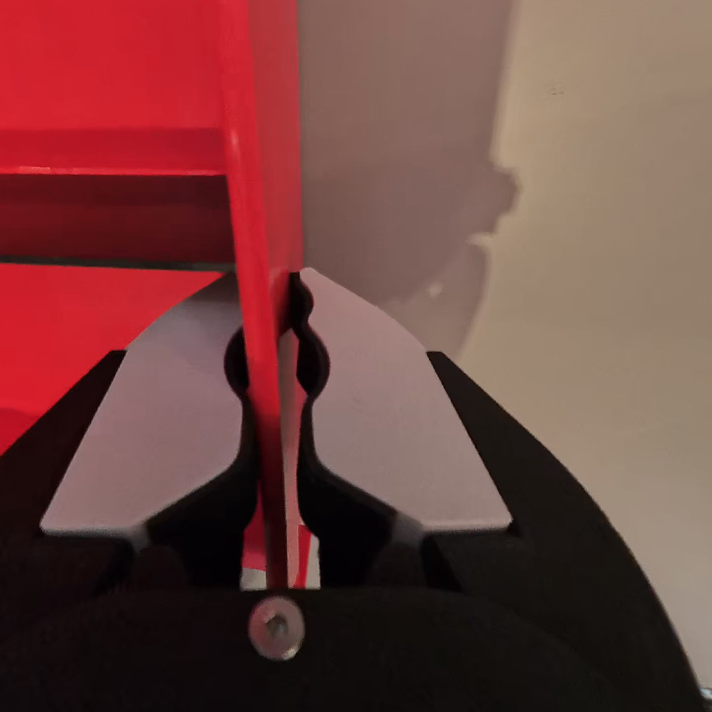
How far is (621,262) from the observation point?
164 millimetres

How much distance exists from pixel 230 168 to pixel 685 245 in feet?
0.485

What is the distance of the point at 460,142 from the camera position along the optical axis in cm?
14.6

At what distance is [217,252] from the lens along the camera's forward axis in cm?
10.5

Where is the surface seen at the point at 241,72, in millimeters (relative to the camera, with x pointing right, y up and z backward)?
(-17, 43, -64)

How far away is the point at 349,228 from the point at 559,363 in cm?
9.1

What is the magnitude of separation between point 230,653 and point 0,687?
22 mm

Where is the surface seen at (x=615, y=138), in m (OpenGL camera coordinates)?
(0.074, 0.065, -0.143)

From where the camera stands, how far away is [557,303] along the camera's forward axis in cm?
17.4

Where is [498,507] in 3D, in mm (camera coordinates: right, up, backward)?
(19, -20, -74)

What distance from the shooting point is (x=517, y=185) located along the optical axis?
0.499ft

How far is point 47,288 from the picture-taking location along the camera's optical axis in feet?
0.597

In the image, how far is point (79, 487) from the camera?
0.067m

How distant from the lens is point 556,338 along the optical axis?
7.17 inches

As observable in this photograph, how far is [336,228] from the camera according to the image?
0.165 metres
